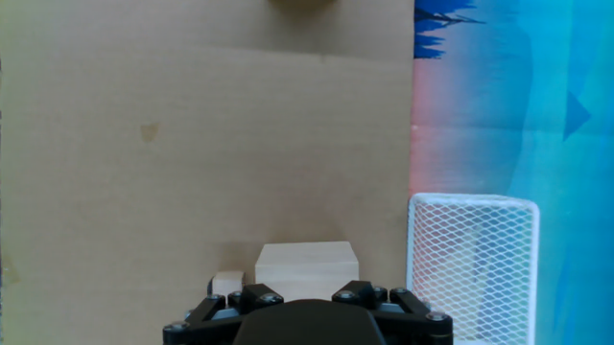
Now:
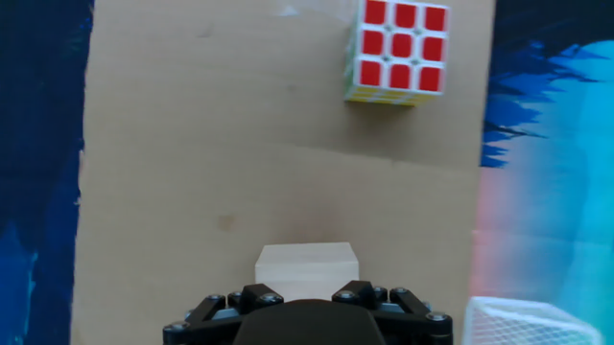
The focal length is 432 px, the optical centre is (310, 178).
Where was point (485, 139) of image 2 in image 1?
[419, 29]
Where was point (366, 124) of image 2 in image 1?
[292, 20]
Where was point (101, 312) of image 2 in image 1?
[36, 231]
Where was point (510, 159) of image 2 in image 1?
[447, 49]
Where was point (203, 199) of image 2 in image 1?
[129, 109]
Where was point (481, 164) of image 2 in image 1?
[415, 55]
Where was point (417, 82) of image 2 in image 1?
out of view
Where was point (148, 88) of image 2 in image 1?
out of view
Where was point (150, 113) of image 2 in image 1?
[67, 24]
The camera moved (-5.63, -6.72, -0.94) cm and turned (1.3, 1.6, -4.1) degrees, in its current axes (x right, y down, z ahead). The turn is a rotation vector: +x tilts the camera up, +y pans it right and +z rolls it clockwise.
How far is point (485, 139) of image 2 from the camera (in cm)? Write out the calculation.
Same point in image 1: (419, 29)
Lens distortion: small
Without the rotation = (419, 29) rotated by (-1.3, -1.6, 4.1) degrees = (415, 48)
Shift in y = 48 - 139 = -91 px
Pixels from centre = 48 - 178 = -130 px
Depth = (focal length * move down - pixels from centre * move ahead) / shift = (432 * (-6.72) - (-130) * (-0.94)) / (-91) = (-2903.04 - 122.2) / (-91) = -3025.24 / (-91) = 33.2 cm
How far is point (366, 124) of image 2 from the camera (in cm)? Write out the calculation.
Same point in image 1: (292, 20)
Lens distortion: small
Without the rotation = (292, 20) rotated by (-1.3, -1.6, 4.1) degrees = (291, 30)
Shift in y = 30 - 124 = -94 px
Pixels from centre = 30 - 178 = -148 px
Depth = (focal length * move down - pixels from centre * move ahead) / shift = (432 * (-6.72) - (-148) * (-0.94)) / (-94) = (-2903.04 - 139.12) / (-94) = -3042.16 / (-94) = 32.4 cm
